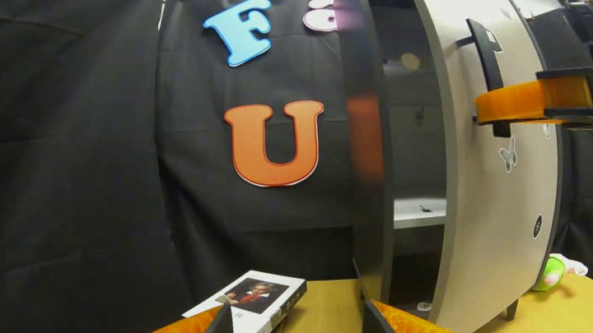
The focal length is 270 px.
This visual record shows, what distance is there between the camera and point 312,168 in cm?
78.1

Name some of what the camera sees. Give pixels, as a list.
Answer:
- little green toy [553, 272]
- pale shelf [419, 211]
- cabinet door [487, 165]

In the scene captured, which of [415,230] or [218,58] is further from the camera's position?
[218,58]

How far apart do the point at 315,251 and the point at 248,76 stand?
67.2cm

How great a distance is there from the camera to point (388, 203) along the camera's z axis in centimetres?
33.1

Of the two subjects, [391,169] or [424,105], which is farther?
[424,105]

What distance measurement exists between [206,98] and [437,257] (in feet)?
2.834

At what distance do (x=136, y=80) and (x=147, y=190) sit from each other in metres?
0.397

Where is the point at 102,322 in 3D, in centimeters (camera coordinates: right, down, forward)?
(-59.5, 50.4, 48.7)

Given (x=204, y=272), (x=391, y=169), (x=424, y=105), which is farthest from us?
(x=204, y=272)

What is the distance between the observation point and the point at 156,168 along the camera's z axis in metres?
0.746

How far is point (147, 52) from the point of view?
71.1 cm

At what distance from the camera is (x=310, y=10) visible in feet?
2.677

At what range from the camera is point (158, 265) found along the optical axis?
0.698 m

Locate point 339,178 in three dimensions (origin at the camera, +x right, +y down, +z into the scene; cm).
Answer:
(12.9, 3.8, 77.5)

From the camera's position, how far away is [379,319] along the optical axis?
10.7 centimetres

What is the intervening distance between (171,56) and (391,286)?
1026 mm

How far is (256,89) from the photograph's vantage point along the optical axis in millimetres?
805
